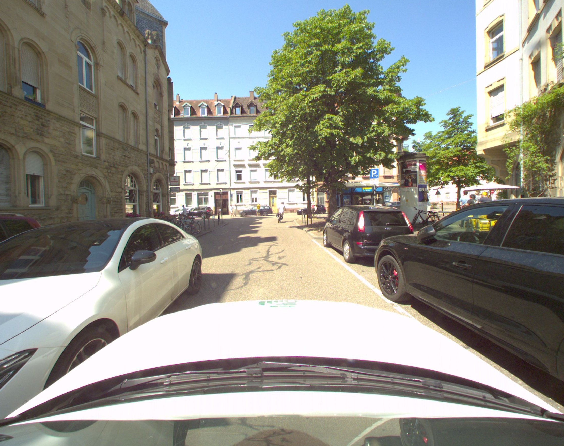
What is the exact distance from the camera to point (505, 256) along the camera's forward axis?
227 centimetres

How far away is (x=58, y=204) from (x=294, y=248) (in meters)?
9.67

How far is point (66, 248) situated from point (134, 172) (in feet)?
45.0

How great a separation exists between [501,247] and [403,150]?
41.8m

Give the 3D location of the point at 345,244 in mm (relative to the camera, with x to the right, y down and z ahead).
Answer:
(1769, 575, 7052)

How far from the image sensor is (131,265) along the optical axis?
8.09 feet

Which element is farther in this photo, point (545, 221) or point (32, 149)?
point (32, 149)

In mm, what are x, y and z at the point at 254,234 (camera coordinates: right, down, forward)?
(-1535, 599, 13696)

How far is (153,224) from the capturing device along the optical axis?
3416 mm

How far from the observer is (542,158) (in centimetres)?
969

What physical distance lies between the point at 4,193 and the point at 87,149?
5.87 m

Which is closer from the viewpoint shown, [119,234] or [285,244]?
[119,234]

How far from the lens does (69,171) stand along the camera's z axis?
33.4ft

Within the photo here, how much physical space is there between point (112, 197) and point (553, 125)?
19.7 m

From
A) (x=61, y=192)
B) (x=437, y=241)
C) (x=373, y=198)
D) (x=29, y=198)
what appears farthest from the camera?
(x=373, y=198)

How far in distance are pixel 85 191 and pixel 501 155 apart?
2283 centimetres

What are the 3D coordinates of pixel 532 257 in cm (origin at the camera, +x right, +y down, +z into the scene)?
(204, 27, 210)

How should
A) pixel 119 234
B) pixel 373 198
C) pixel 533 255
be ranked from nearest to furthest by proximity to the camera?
pixel 533 255 < pixel 119 234 < pixel 373 198

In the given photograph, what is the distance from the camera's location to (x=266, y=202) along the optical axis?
39562 millimetres

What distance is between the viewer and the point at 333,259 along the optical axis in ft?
24.1

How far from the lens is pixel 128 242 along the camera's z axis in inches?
103

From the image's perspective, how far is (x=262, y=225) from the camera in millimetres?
19249
